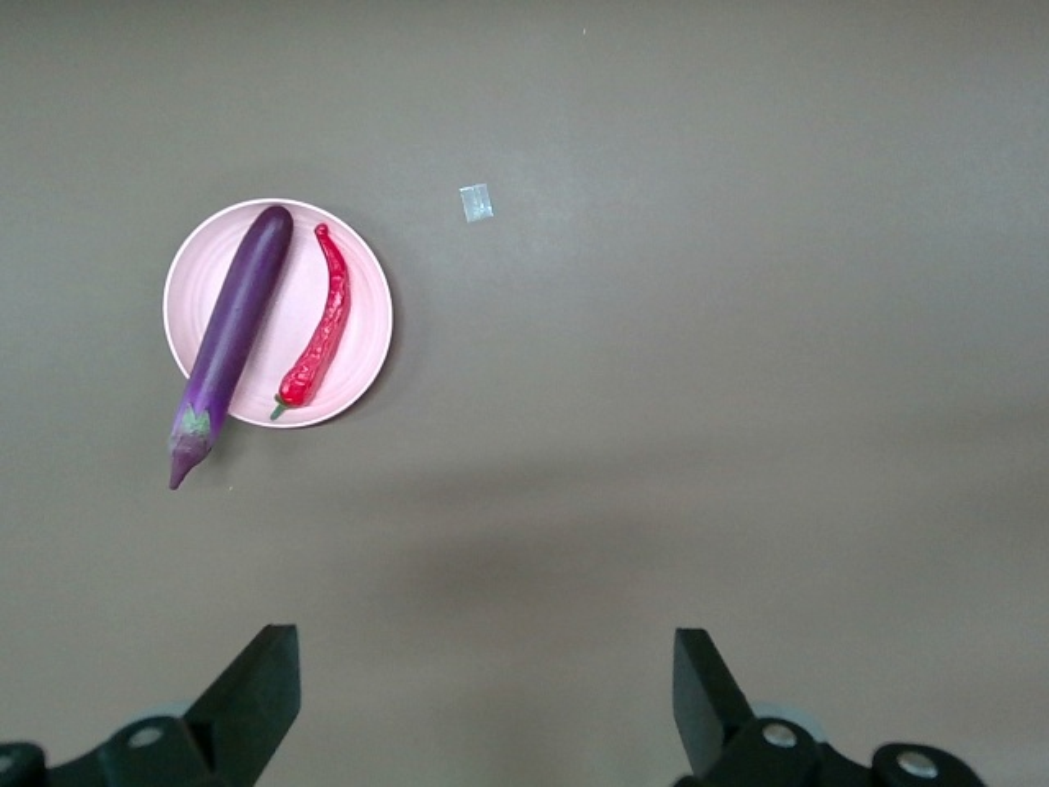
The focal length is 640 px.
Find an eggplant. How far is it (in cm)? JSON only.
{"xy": [231, 345], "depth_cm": 52.7}
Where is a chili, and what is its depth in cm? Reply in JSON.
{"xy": [320, 328], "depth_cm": 55.9}
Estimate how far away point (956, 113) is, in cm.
56.5
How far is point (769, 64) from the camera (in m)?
0.56
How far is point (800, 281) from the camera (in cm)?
58.0
